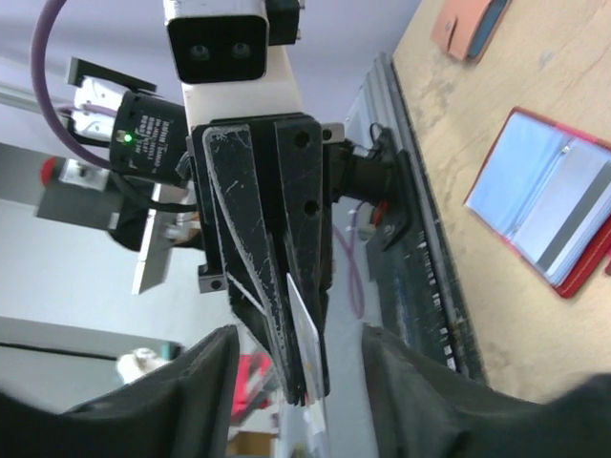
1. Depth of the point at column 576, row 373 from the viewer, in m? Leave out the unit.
0.274
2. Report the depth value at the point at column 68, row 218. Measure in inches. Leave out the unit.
49.3
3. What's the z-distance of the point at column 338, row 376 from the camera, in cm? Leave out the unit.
61.9
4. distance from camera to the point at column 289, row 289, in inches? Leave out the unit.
7.1
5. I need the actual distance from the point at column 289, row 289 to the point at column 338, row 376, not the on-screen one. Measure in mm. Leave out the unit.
485
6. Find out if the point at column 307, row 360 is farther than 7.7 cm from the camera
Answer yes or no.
yes
